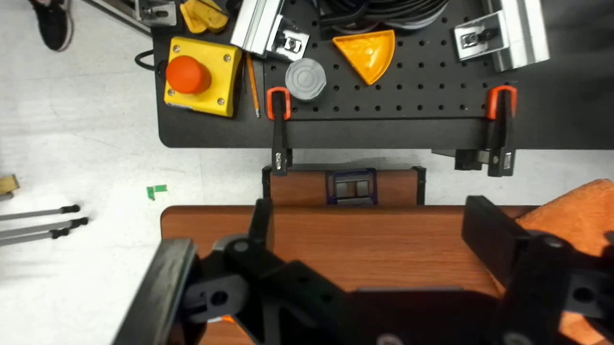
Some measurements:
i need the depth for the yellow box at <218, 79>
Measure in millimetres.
I'd estimate 384 millimetres.

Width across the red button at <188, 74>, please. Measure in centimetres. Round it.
Best guess: 4 centimetres.

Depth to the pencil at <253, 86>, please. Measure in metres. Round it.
It's about 0.43 metres away.

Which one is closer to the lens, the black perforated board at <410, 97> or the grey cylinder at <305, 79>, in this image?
The grey cylinder is the nearer one.

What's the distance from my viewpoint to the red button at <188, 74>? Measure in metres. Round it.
About 0.34 metres from the camera.

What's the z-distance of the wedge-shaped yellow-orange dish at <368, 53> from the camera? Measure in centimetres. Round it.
42 centimetres from the camera.

